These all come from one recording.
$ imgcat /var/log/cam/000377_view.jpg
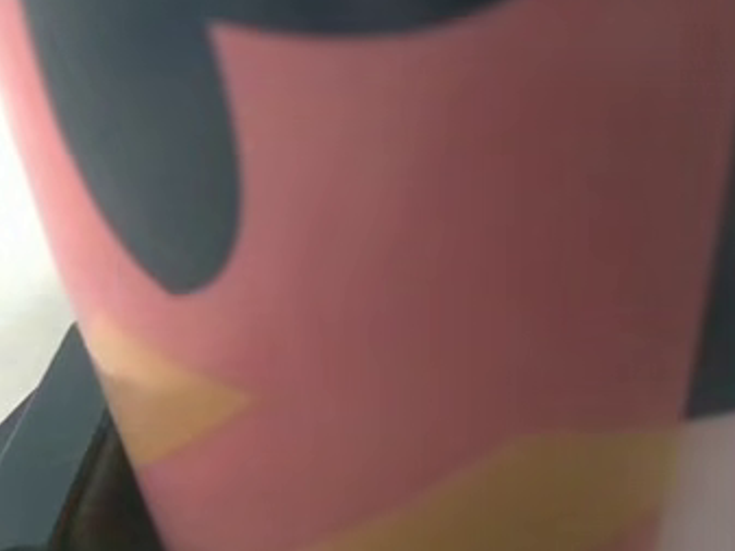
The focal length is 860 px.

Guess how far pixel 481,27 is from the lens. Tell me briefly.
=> Maybe 0.039 metres.
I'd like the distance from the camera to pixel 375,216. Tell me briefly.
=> About 0.045 metres from the camera.
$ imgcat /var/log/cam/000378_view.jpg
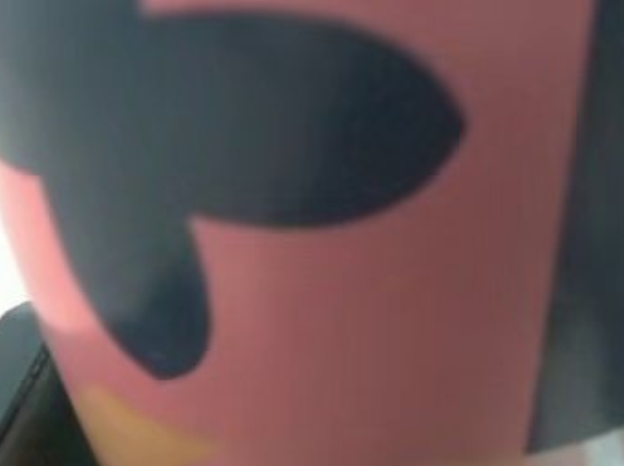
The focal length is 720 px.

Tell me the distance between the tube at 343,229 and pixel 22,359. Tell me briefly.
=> Close to 0.038 metres.
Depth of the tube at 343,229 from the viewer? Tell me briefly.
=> 0.043 metres.
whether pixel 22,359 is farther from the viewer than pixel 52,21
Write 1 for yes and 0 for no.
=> 1
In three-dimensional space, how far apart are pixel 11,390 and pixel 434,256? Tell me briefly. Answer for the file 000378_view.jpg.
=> About 0.041 metres apart.
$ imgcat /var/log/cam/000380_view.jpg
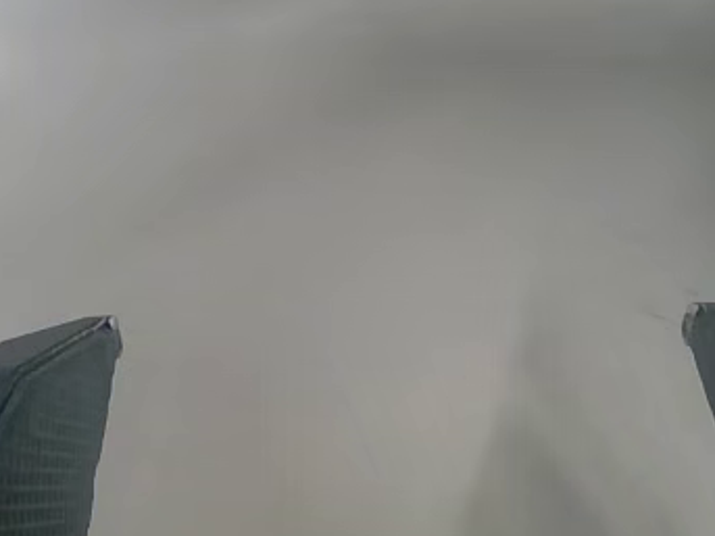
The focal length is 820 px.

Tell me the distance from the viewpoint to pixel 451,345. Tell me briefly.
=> Roughly 0.147 metres.
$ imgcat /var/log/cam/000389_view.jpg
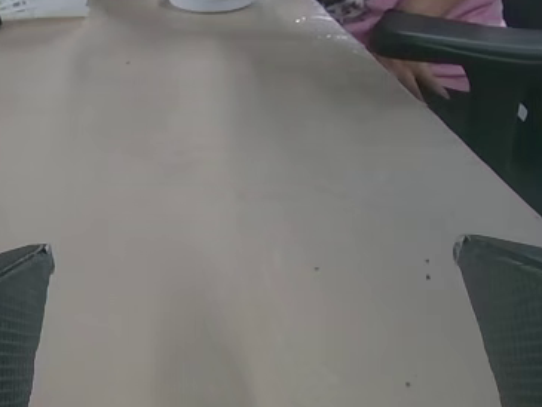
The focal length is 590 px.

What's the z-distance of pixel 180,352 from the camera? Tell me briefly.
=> It's about 0.165 metres away.
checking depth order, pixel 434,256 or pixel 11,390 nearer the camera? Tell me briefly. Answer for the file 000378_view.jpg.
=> The closer one is pixel 434,256.
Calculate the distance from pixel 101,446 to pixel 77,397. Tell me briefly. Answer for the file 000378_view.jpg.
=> About 0.005 metres.
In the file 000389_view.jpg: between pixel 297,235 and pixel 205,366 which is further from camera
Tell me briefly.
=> Pixel 297,235, I'd say.
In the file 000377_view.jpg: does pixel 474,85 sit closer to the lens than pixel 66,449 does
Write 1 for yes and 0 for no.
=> 1
